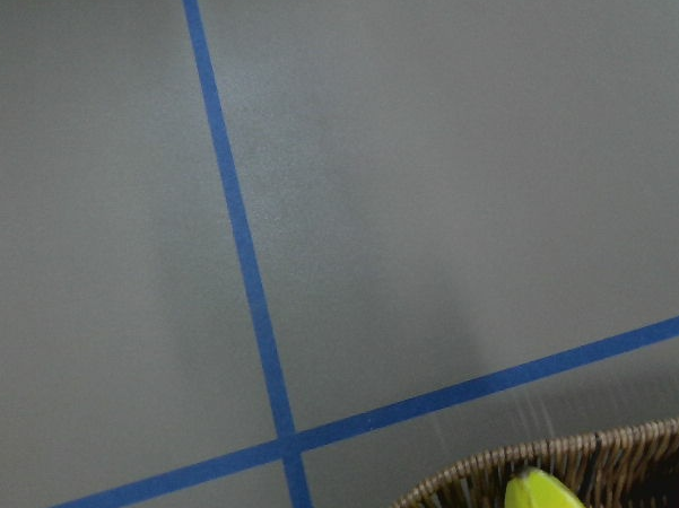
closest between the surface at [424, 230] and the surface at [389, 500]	the surface at [389, 500]
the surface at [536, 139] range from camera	33.2 centimeters
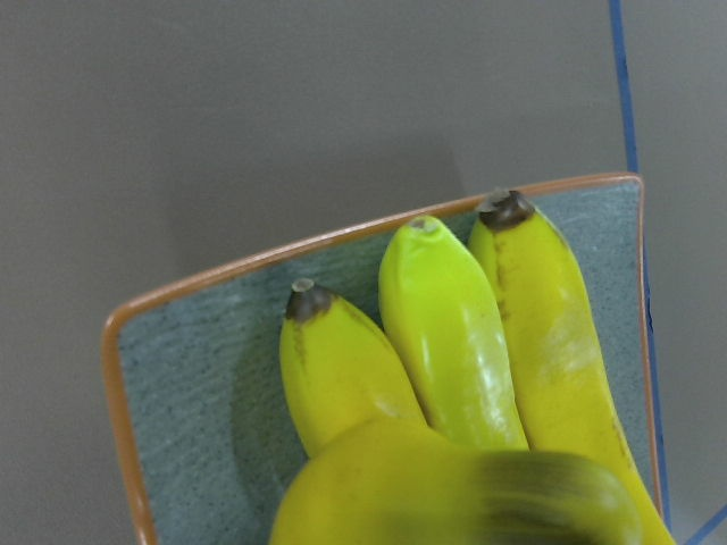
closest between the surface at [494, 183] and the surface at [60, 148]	the surface at [60, 148]
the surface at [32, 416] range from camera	17.0 centimeters
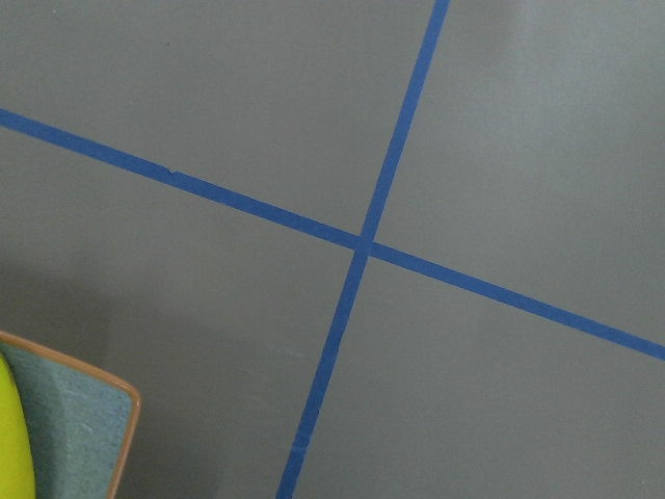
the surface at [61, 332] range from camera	28.9 centimeters
